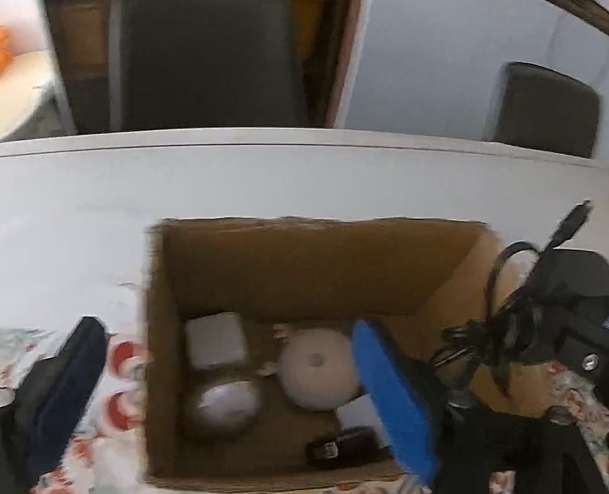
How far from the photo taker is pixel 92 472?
23.9 centimetres

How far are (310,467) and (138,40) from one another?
751mm

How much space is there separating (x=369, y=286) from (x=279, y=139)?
0.923 ft

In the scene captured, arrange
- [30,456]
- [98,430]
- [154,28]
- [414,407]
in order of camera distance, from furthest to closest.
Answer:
[154,28] → [98,430] → [414,407] → [30,456]

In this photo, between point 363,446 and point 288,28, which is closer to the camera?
point 363,446

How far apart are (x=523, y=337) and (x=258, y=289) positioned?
200 millimetres

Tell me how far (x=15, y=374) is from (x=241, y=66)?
0.681m

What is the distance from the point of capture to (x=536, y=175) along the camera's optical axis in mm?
582

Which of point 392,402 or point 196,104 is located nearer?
point 392,402

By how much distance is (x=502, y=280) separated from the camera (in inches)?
9.69

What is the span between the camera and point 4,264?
1.060 ft

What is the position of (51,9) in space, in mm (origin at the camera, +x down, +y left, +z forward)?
(-635, 643, 704)

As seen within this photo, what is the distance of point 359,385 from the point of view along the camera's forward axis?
306 millimetres

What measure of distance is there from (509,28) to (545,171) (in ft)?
1.808

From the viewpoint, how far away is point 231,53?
69.2 centimetres

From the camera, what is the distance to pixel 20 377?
26.5 centimetres

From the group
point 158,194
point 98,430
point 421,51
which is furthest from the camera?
point 421,51

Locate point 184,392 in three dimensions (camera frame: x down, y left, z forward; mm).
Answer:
(117, 91, 278)

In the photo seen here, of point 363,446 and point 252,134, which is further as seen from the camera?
point 252,134

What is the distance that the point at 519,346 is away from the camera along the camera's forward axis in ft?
0.402

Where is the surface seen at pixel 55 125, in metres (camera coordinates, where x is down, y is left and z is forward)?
(-0.390, 0.789, 0.995)

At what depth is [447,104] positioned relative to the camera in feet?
3.437

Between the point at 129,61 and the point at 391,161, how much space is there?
536mm
